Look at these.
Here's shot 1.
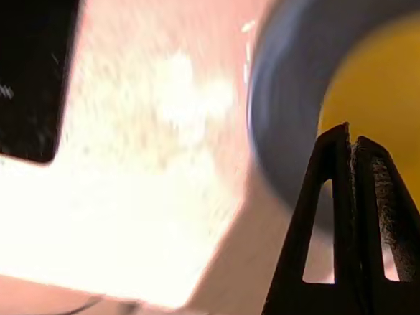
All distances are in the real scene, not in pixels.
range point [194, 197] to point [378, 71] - 6.1 inches
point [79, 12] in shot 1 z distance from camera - 11.6 inches
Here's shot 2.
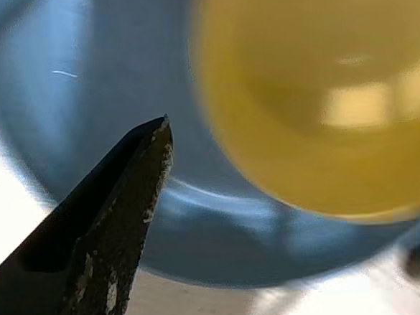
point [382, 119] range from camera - 7.5 inches
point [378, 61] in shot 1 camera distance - 11.2 inches
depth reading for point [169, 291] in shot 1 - 14.9 inches
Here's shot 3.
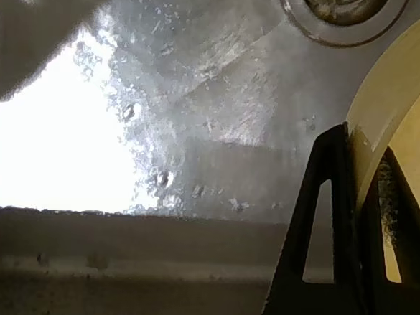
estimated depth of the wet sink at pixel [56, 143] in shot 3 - 14.1 inches
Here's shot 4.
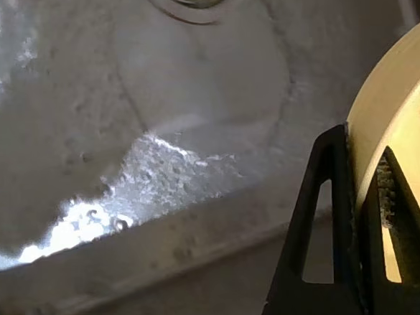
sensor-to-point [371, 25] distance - 19.3 inches
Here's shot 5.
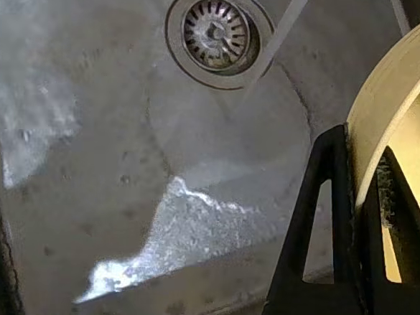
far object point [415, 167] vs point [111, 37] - Point [111, 37]
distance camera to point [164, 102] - 18.6 inches
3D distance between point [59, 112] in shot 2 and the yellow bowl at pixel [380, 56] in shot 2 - 5.0 inches
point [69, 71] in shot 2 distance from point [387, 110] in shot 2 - 5.0 inches
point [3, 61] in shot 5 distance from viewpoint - 17.7 inches
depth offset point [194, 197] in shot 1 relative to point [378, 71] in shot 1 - 2.3 inches
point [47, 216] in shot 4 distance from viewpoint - 15.8 inches
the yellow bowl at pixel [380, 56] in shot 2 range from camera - 7.2 inches
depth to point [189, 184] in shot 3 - 15.0 inches
